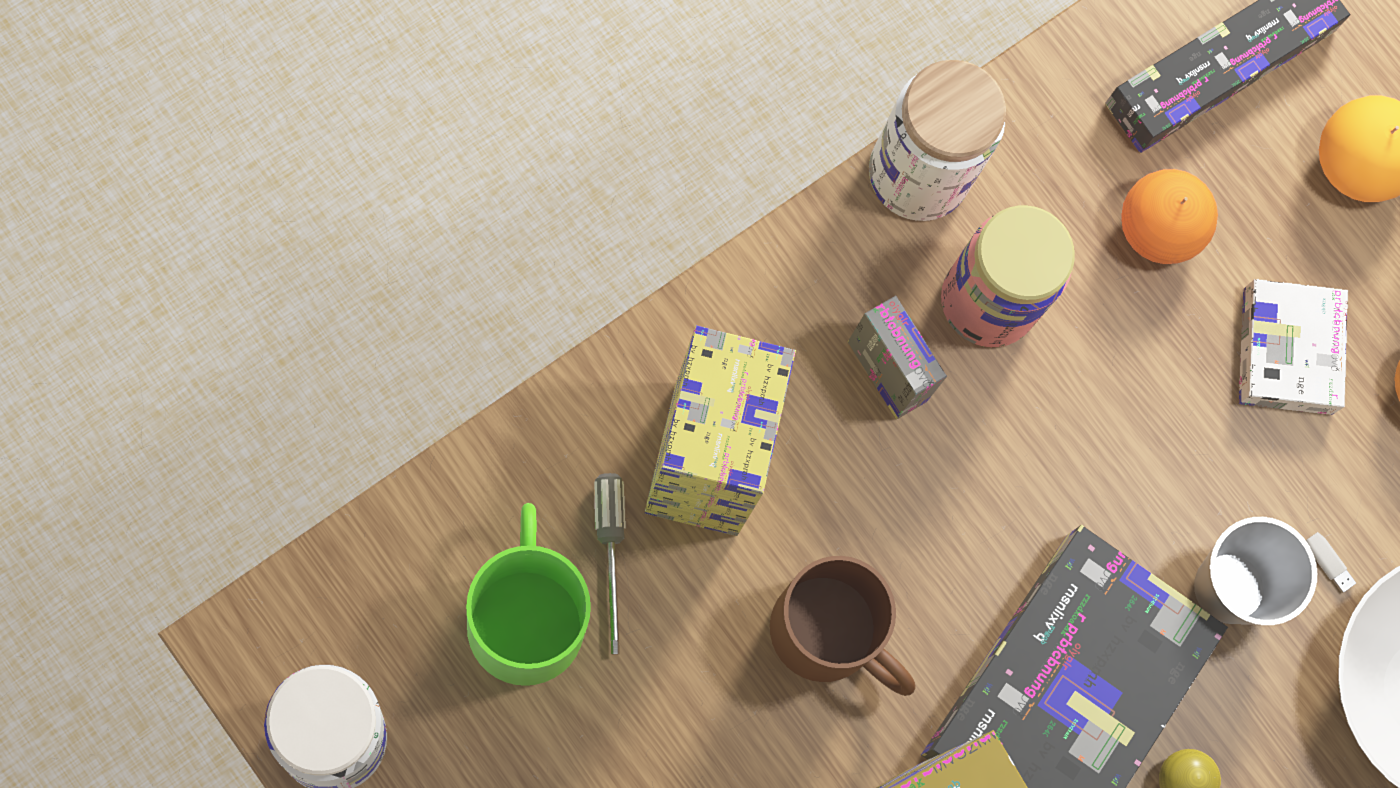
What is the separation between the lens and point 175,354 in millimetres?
2574

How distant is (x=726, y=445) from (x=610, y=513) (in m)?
0.157

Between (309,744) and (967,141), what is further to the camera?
(967,141)

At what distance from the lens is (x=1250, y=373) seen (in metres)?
1.733

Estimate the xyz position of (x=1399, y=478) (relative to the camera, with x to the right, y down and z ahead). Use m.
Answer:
(0.518, 0.063, 1.752)

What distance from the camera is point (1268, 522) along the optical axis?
1.656m

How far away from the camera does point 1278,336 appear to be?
1.741 m

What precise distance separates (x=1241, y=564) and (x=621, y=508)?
17.88 inches

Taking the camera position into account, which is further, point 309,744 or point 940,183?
point 940,183

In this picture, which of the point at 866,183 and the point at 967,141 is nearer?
the point at 967,141

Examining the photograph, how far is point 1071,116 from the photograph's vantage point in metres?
1.796

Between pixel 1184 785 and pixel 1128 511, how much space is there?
0.675 ft

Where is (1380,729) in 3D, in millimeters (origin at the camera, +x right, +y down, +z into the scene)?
(488, 241, 1697)

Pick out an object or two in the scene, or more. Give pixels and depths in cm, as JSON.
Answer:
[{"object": "jar", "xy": [1008, 276], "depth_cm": 162.9}, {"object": "plug", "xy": [1330, 562], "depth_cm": 172.4}]

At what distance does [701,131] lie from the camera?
2691mm

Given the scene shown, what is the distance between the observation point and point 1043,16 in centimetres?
276.4

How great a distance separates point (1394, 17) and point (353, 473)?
1225 mm

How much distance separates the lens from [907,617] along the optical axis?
5.556 feet
